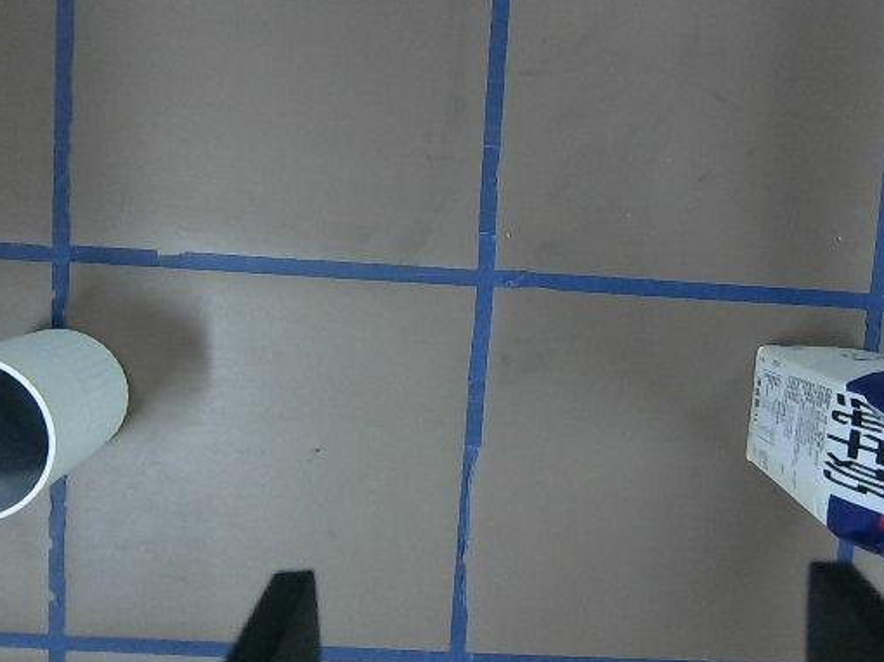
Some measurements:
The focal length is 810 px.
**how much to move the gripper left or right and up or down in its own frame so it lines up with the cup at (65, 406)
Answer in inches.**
Left by 8.9 in, then down by 0.9 in.

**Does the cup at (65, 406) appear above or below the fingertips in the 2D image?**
Above.

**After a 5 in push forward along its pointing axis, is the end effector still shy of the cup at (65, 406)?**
Yes.

